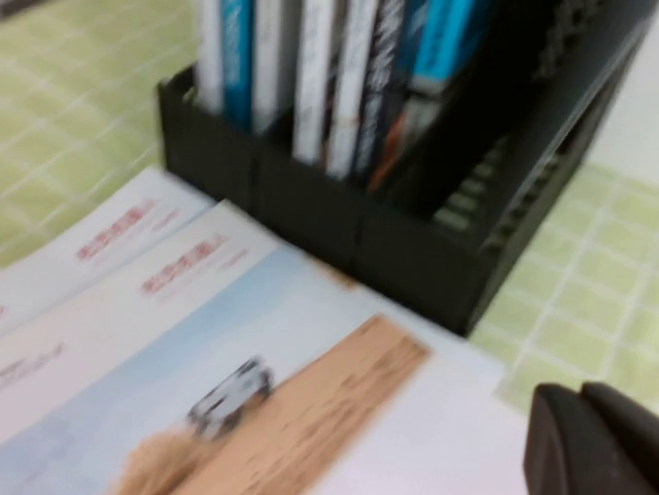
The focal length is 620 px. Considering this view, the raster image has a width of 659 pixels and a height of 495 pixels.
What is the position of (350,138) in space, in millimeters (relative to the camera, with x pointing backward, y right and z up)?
(-369, 17, 69)

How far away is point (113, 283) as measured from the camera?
1.250 feet

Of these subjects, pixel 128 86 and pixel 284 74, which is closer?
pixel 284 74

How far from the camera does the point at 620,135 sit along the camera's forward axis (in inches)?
19.73

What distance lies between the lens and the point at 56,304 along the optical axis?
377 mm

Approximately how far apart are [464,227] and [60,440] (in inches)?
12.05

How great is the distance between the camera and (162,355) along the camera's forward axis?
34.6 cm

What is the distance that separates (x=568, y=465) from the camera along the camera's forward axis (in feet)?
0.284

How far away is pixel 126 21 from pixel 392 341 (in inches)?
18.62

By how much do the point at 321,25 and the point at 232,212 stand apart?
0.469 feet

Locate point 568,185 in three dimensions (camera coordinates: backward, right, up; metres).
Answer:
(-0.506, 0.200, 0.057)

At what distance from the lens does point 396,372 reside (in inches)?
13.57

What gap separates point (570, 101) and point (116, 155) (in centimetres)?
35.5

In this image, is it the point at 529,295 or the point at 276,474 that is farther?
the point at 529,295

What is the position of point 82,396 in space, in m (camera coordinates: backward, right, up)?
(-0.328, -0.125, -0.074)

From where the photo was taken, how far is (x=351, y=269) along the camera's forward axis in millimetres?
387

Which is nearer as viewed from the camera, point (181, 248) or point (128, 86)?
point (181, 248)

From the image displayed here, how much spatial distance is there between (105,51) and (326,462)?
0.471 metres

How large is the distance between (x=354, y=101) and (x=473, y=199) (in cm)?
17.3

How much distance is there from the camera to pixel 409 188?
39.2cm

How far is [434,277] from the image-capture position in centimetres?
35.0
